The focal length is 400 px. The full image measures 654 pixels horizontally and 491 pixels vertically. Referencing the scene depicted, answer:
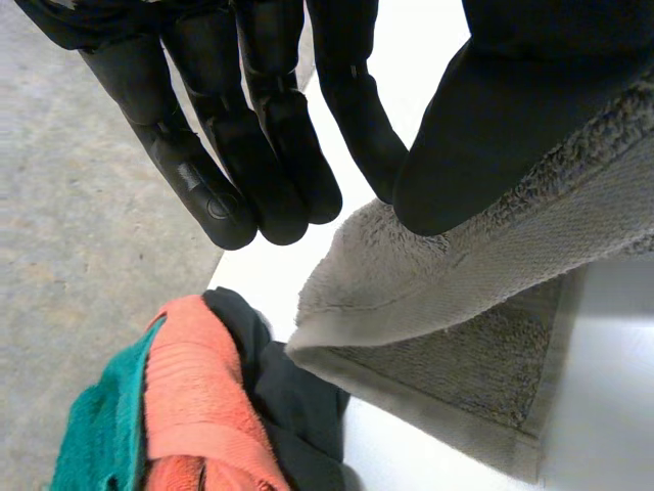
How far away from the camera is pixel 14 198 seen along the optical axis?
46.3cm

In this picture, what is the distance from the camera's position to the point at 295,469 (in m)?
0.203

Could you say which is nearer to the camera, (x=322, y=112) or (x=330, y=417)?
(x=330, y=417)

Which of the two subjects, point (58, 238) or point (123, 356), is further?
point (58, 238)

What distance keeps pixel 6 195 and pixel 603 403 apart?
0.579 metres

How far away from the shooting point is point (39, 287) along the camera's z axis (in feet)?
1.576

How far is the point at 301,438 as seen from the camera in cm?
22.9

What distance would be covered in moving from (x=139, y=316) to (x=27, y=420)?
17.0 cm

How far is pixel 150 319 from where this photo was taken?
551mm

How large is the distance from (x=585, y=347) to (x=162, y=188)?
1.712 feet

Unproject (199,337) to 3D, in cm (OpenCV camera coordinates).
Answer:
(-9.3, 6.4, 29.0)

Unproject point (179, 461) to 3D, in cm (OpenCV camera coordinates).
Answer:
(-8.2, 11.7, 21.9)

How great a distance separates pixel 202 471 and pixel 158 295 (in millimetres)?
386

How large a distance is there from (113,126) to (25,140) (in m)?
0.097

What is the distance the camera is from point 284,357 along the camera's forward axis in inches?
10.84

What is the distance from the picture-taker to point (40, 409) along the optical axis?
48.9 centimetres

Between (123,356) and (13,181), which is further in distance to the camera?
(13,181)

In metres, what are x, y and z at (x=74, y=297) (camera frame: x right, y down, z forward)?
(-0.319, 0.061, 0.500)

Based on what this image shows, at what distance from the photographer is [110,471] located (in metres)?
0.268

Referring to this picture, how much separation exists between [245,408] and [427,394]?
98 millimetres

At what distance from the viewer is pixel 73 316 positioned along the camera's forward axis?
0.501m

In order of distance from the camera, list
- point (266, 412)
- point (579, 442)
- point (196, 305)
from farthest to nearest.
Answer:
1. point (196, 305)
2. point (266, 412)
3. point (579, 442)

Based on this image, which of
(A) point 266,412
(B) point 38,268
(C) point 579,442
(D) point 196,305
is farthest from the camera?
(B) point 38,268
